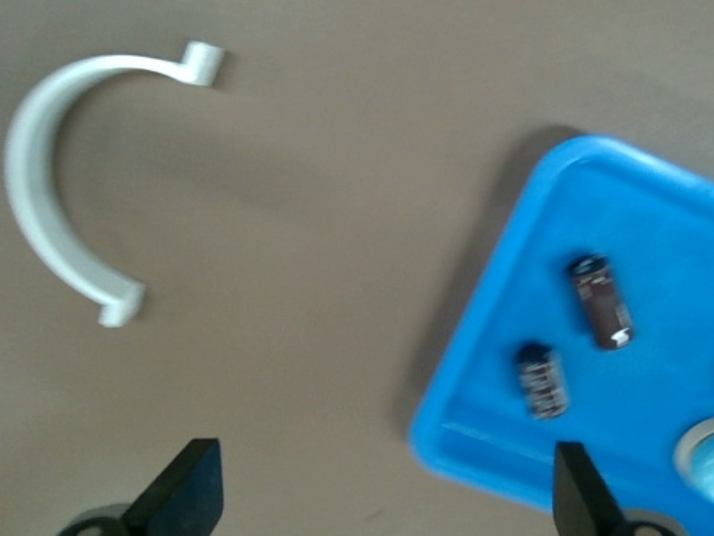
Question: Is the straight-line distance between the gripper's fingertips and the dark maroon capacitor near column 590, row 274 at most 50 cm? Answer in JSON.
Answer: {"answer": true}

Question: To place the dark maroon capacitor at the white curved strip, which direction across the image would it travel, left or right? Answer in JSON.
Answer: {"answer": "left"}

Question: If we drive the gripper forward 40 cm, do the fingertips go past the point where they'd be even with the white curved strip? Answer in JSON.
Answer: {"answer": true}

